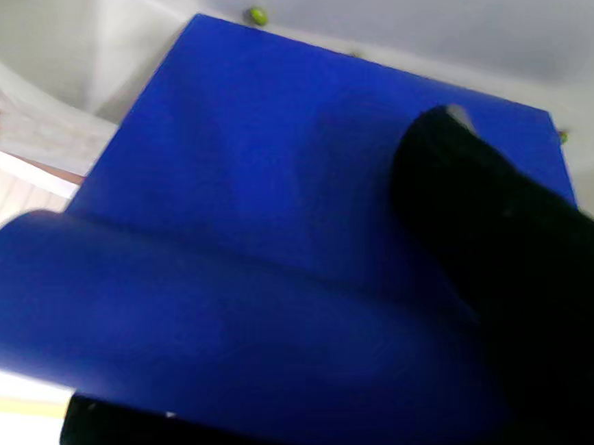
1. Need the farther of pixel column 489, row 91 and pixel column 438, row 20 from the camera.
pixel column 489, row 91
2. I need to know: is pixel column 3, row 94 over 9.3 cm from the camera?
yes
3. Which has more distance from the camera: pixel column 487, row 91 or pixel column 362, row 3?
pixel column 487, row 91
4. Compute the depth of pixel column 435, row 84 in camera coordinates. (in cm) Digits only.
11.3
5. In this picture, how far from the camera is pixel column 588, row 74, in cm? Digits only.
10.6
